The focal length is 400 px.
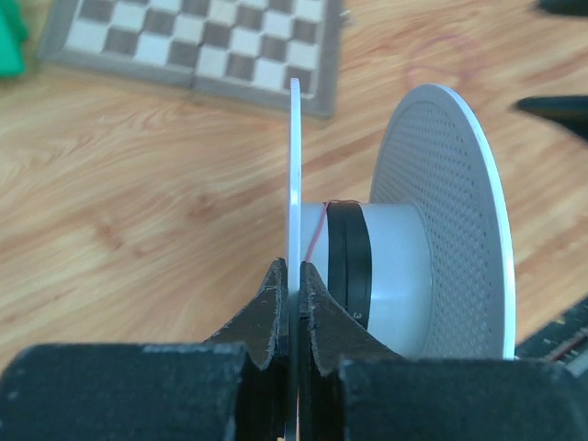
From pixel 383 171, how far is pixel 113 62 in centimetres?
29.6

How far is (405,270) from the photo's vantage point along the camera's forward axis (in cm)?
16.7

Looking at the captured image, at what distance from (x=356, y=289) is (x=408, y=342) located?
32 millimetres

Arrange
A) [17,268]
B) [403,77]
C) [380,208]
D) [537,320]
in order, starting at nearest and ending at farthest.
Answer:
[380,208]
[17,268]
[537,320]
[403,77]

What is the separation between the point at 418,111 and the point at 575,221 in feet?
1.302

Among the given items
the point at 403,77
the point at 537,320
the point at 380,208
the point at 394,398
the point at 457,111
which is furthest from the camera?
the point at 403,77

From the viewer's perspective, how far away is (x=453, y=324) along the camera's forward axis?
144mm

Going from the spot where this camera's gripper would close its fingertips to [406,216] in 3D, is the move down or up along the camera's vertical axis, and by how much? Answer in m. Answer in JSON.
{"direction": "up", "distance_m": 0.021}

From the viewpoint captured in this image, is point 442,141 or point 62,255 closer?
point 442,141

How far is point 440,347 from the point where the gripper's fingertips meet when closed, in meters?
0.065

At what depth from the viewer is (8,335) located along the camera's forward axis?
1.083ft

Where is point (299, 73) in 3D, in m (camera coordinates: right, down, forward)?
(0.006, -0.154, 0.415)

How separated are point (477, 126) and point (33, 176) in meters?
0.379

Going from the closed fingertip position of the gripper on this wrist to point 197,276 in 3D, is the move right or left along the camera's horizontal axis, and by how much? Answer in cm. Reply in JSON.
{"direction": "left", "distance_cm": 8.9}

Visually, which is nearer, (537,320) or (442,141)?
(442,141)

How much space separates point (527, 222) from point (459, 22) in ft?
0.886

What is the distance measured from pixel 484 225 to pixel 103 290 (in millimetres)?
329

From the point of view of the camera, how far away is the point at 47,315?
339 mm

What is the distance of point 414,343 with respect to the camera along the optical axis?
0.553 feet

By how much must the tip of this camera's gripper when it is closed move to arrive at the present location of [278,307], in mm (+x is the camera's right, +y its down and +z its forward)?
(-4, 3, -49)

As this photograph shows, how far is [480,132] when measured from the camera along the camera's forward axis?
134 millimetres

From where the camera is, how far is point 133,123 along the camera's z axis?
395 millimetres

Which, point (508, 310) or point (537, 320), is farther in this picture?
point (537, 320)

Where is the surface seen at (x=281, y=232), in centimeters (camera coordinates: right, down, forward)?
(-1.2, 1.2, 39.6)

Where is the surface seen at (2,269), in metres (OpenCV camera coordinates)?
(-0.251, 0.042, 0.341)

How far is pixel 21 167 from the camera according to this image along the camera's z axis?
0.365 m

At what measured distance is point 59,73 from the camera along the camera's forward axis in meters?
0.384
